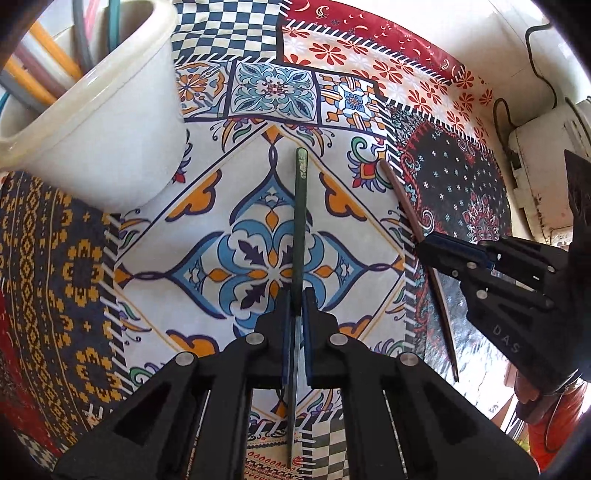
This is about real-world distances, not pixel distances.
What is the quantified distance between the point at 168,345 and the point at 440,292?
20.5 centimetres

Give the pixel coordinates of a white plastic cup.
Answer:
(107,129)

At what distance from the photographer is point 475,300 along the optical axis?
0.283 feet

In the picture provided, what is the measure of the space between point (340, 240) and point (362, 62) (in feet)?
0.66

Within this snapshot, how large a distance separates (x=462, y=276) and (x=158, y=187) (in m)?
0.19

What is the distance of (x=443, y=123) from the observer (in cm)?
20.7

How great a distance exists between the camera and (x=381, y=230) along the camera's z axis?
0.15 m

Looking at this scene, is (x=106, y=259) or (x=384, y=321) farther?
(x=384, y=321)

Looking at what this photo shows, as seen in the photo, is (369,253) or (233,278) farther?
(369,253)

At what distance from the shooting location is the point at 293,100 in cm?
15.0

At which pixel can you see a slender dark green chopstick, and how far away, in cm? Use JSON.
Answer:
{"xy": [301, 221], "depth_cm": 13.7}

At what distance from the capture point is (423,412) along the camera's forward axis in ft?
0.14

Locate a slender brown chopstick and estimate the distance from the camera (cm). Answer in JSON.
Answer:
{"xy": [403, 201], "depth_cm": 16.2}

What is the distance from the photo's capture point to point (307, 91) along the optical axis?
15.5 centimetres

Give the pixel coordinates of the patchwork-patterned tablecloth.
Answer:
[74,265]

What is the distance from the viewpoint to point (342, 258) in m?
0.14

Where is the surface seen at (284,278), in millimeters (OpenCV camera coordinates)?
(-7, 24, 131)

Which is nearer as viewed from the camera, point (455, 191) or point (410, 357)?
point (410, 357)

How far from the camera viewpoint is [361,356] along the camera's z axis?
0.224 feet

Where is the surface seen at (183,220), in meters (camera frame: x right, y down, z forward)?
(-0.065, -0.010, 0.120)

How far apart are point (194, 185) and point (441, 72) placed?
346 millimetres
